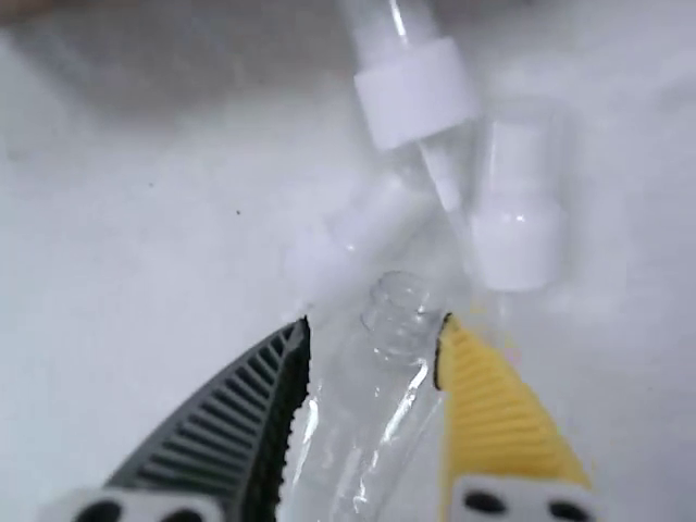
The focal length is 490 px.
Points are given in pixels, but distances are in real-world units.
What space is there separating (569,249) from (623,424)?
0.06 metres

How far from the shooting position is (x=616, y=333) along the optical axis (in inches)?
5.30

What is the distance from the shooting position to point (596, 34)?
10.9 centimetres

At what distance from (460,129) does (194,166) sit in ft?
0.24

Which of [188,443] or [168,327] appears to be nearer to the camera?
[188,443]

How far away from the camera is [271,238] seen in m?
0.14

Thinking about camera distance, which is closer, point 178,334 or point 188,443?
point 188,443

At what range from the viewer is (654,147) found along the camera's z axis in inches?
4.56

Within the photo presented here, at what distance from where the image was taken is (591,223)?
4.91 inches

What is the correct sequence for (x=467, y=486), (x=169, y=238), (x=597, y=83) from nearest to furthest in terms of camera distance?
(x=467, y=486)
(x=597, y=83)
(x=169, y=238)

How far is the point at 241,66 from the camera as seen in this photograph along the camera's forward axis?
125 mm

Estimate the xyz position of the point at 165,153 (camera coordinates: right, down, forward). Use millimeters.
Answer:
(-51, -30, 135)

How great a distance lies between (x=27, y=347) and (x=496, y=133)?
163mm

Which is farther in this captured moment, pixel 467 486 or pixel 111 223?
pixel 111 223

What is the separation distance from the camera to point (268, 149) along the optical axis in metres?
0.13

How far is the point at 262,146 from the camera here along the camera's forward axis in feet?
0.43

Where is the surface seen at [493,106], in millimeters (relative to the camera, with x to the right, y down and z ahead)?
(34, -37, 118)

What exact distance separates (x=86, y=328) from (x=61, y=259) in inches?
0.95

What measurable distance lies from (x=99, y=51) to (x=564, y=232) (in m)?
0.13

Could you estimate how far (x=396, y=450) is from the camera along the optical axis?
16.4 centimetres

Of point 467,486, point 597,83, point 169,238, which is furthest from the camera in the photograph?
point 169,238

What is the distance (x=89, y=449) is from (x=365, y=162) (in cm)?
14.6

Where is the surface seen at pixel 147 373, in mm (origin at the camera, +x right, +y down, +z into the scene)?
(-67, 37, 163)
